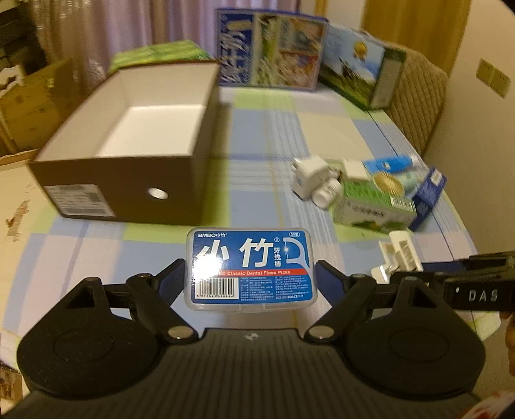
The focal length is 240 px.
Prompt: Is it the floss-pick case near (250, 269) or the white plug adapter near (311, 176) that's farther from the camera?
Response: the white plug adapter

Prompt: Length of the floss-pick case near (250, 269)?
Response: 7.8 cm

